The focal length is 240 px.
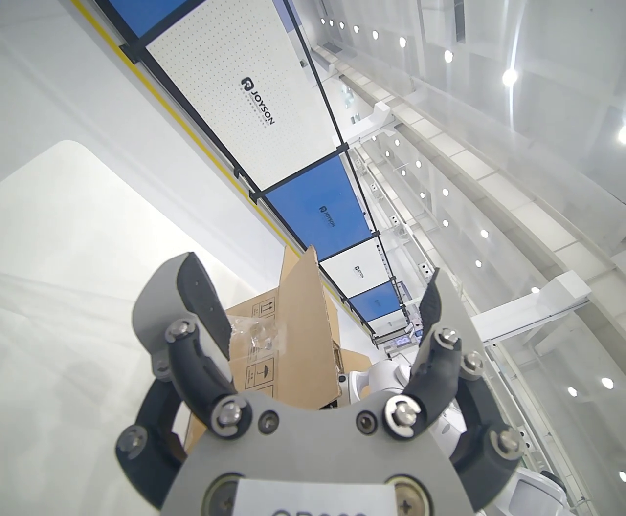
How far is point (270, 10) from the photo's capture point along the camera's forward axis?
57.82 inches

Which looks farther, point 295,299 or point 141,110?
point 141,110

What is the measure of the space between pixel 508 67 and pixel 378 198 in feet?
18.810

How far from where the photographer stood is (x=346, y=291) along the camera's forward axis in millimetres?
4136

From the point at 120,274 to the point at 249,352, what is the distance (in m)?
0.224

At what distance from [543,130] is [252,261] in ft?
27.507

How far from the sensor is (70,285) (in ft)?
0.876

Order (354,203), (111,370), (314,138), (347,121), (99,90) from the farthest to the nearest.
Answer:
(347,121) > (354,203) > (314,138) > (99,90) > (111,370)

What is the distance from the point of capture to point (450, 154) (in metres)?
8.215

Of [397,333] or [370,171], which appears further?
[370,171]

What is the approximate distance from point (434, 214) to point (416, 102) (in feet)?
15.251

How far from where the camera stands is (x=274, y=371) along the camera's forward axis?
318 millimetres

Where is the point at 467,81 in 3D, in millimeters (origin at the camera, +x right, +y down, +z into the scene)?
(4851, -5816, 7237)

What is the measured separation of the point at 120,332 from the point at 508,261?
949.7cm

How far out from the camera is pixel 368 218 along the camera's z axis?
10.074 ft

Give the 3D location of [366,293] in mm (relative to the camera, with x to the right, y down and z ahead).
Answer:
(870, 659, 4304)

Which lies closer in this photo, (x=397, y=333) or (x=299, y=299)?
(x=299, y=299)

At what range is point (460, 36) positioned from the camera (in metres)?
6.695

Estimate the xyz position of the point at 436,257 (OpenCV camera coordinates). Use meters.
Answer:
(4.649, -0.013, 9.170)

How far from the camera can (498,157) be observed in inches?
288.69

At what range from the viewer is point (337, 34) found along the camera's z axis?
10.235 meters

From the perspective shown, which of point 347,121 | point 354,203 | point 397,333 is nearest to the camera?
point 354,203

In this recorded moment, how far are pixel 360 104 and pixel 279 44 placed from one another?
10227 millimetres
